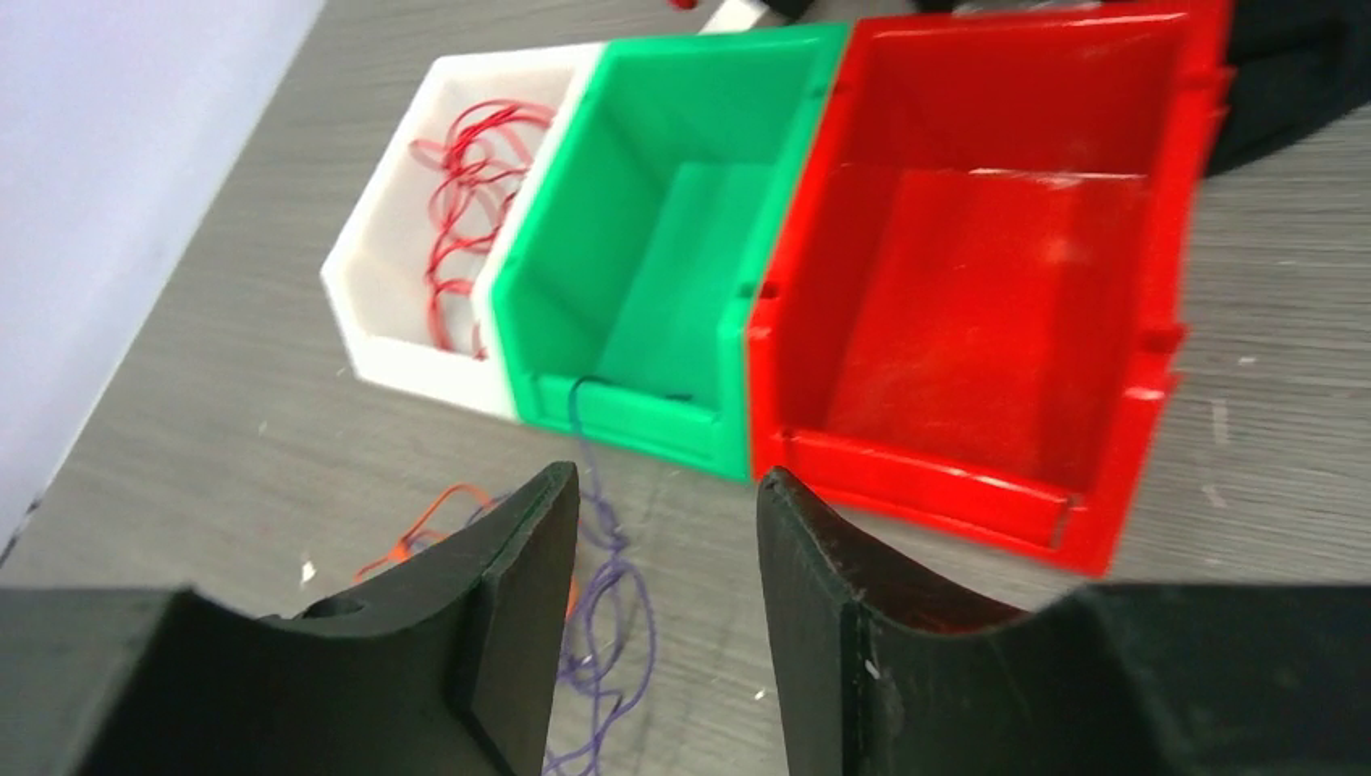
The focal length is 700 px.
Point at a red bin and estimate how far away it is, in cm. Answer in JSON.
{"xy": [969, 332], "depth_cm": 28.6}
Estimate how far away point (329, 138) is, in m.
0.567
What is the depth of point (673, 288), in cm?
35.8
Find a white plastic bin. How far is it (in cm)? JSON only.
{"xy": [379, 257], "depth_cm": 37.5}
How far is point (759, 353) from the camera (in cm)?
24.0
